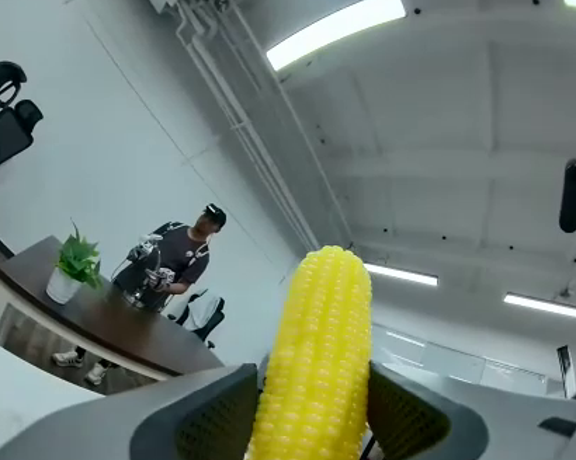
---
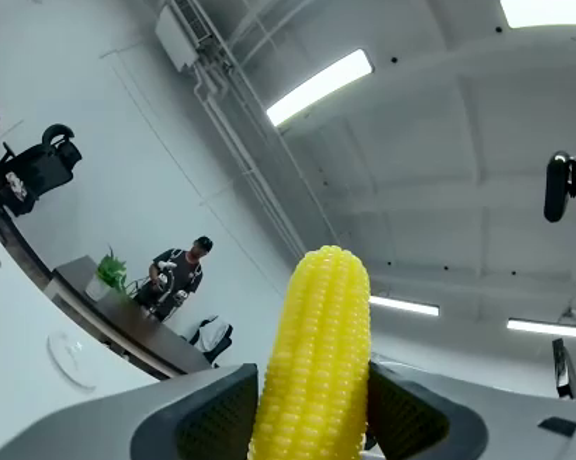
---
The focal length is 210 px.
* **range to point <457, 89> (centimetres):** 158
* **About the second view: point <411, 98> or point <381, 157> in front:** point <411, 98>
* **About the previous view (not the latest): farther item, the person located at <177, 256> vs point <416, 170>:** point <416, 170>
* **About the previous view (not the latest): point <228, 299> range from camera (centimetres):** 305
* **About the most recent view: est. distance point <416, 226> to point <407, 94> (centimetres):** 187
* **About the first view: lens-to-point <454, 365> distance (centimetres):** 228
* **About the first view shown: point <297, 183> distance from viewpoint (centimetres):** 370
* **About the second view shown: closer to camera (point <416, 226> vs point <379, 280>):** point <416, 226>
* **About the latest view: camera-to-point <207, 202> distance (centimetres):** 307
